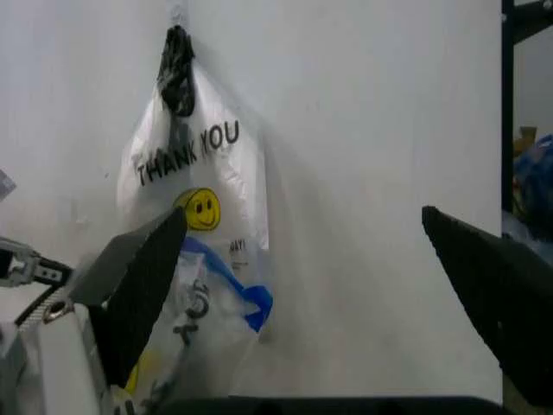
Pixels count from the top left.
> Please tell me the depth of the surface at x=485, y=362 as seen from the camera.
approximately 0.465 metres
> From the camera, how far is the surface at x=444, y=188?
approximately 0.443 metres
> Estimate depth: the surface at x=30, y=44.
approximately 0.616 metres
> Let me know the depth of the surface at x=314, y=262.
approximately 0.516 metres
> How far off is the surface at x=374, y=207 from whoever took this picture?
approximately 0.475 metres
> How far off is the surface at x=296, y=249 from whoever took this picture?
approximately 0.521 metres
